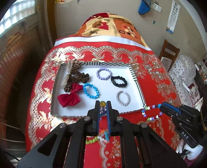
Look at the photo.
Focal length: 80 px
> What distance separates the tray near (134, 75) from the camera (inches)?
~13 inches
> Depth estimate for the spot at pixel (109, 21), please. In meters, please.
~0.53 meters
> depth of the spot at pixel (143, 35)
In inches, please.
~27 inches
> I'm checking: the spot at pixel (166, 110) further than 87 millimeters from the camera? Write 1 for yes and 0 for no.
1
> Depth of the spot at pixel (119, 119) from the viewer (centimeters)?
~7 centimeters
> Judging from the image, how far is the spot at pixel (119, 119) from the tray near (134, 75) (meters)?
~0.30 meters
